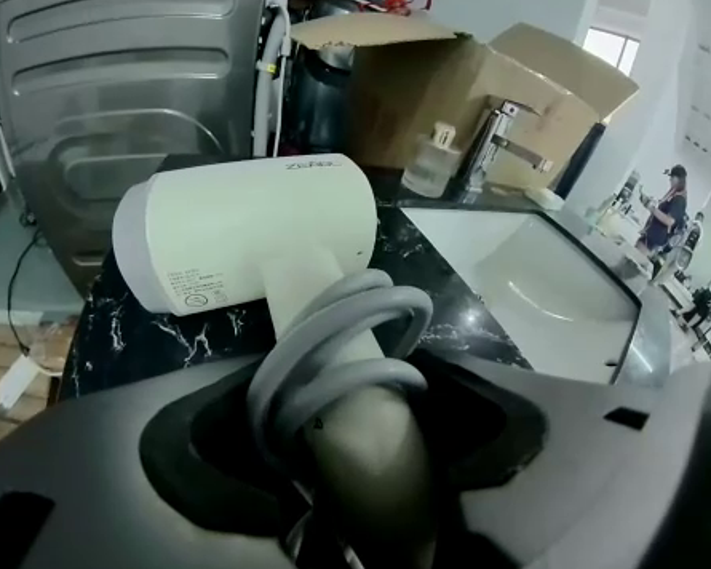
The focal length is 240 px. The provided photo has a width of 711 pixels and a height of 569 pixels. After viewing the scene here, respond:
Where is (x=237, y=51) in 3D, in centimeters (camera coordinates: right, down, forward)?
(-18.8, -35.5, 24.1)

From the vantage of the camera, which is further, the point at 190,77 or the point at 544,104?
the point at 544,104

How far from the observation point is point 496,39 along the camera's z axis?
1.861 ft

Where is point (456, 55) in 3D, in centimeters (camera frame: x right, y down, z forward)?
(17.7, -37.1, 27.2)

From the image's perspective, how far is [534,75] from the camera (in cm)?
28.0

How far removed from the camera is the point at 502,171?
48.0cm

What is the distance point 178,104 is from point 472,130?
52.9 centimetres

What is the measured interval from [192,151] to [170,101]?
103 millimetres

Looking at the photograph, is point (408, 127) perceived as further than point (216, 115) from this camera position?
Yes

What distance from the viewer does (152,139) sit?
0.973ft

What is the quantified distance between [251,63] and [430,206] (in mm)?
381

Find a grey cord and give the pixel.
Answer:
[339, 341]

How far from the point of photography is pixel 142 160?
0.314 metres

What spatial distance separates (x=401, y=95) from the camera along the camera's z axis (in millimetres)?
411

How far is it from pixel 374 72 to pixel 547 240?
57.2 centimetres

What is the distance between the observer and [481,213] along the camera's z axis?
16.17 inches

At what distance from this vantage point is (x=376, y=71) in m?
0.455
